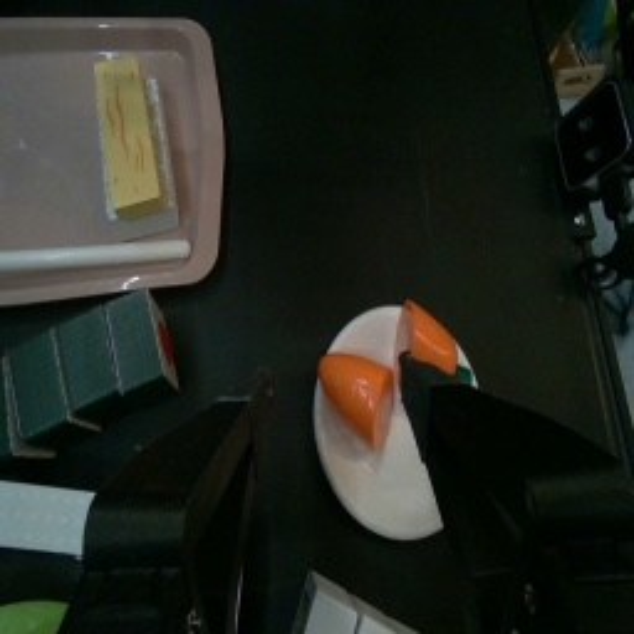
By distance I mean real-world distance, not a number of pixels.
The estimated distance from the point at (541, 546) to the point at (563, 496) is 0.8 cm.
The point at (541, 546) lies at roughly 7.0 cm from the camera.
The depth of the point at (563, 496) is 7.1 cm.
The distance between the camera and the point at (617, 489) comes out to 7.1 cm.
The distance separating the point at (615, 538) and the point at (617, 489) is roughly 0.7 cm.
In this image, the depth of the point at (615, 538) is roughly 7.1 cm.
